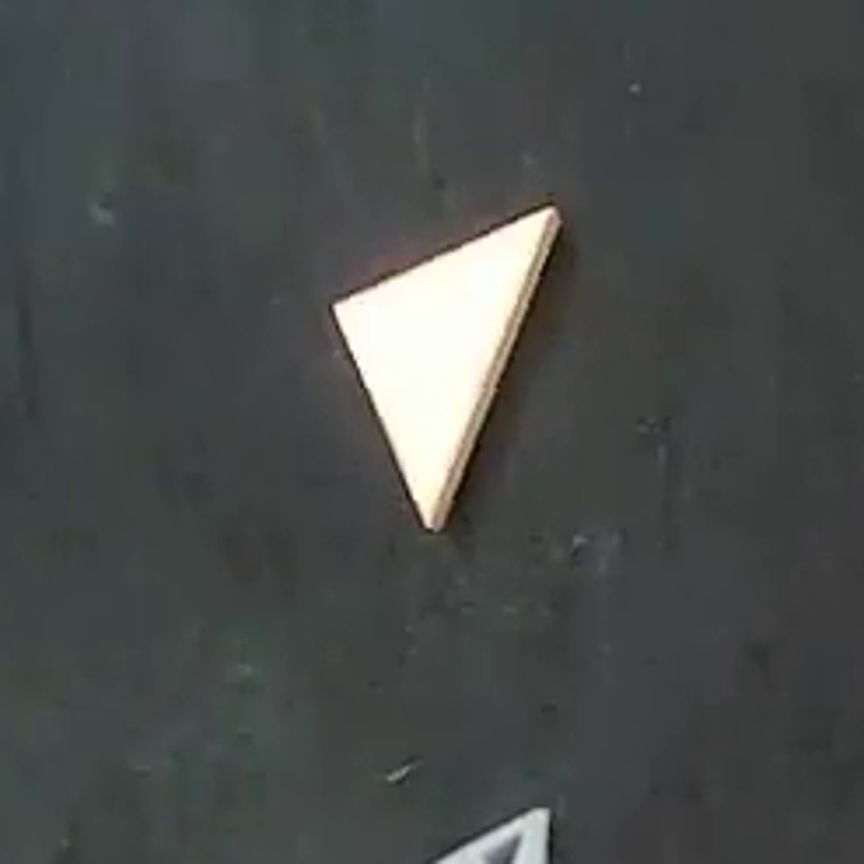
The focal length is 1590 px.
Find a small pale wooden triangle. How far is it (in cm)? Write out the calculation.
Position in the image: (445, 358)
Edges: (336, 308), (503, 372)
Span in the image = √((503 - 336)² + (372 - 308)²) = 179 px
True span ≈ 2.6 cm
Depth = focal length · true span / span in the image = 1590 · 2.6 / 179 = 23.1 cm
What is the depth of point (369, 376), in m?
0.227
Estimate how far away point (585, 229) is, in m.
0.229
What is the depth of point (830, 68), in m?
0.228
